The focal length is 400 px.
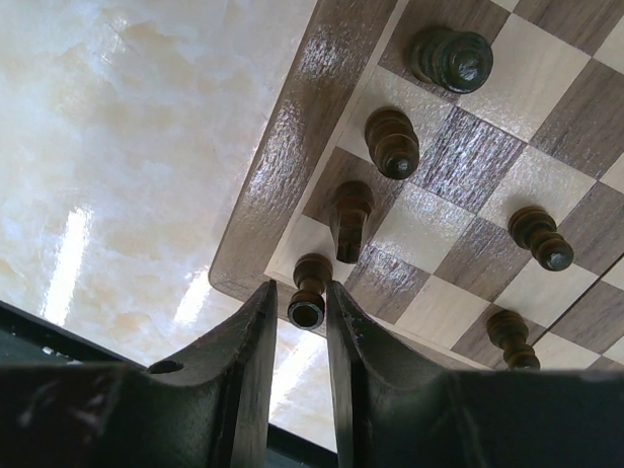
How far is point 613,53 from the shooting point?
123 mm

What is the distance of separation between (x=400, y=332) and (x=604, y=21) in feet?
0.441

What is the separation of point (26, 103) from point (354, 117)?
5.83 inches

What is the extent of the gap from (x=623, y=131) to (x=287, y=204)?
120 mm

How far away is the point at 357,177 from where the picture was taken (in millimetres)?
150

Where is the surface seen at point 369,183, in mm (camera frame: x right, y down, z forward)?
(22, -19, 151)

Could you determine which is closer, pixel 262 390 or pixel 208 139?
pixel 262 390

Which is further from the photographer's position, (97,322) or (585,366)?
(97,322)

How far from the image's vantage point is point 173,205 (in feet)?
0.629

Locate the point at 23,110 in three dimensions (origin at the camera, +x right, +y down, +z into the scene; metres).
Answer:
(-0.130, -0.056, 0.178)

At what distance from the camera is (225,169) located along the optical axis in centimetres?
18.1

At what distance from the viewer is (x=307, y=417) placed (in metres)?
0.251

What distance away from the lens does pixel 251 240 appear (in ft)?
0.550

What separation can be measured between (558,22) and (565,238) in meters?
0.077

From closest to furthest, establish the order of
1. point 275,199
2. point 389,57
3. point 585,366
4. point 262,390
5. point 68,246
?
point 262,390, point 389,57, point 275,199, point 585,366, point 68,246

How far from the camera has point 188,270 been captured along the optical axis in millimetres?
208

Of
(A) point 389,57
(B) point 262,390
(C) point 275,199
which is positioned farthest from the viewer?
(C) point 275,199

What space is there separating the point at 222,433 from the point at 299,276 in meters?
0.106

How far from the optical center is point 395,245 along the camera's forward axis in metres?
0.161

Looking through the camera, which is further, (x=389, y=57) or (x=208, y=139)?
(x=208, y=139)

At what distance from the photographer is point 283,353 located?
22.8cm

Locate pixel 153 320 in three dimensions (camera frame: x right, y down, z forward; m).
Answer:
(-0.091, 0.050, 0.227)

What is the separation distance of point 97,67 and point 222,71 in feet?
0.177
